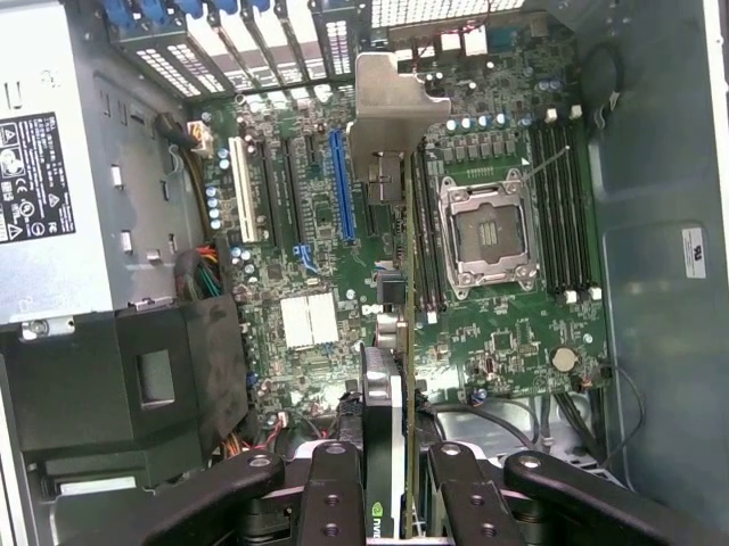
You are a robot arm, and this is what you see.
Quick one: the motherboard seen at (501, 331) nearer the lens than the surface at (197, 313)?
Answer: No
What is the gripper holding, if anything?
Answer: A graphics card
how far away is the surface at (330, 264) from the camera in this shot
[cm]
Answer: Roughly 37.9 cm.
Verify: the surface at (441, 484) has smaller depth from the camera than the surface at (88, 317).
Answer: Yes
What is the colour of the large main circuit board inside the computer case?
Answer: Green
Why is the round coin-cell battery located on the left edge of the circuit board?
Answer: The round coin-cell battery is actually towards the lower right of the circuit board, not on its left edge.
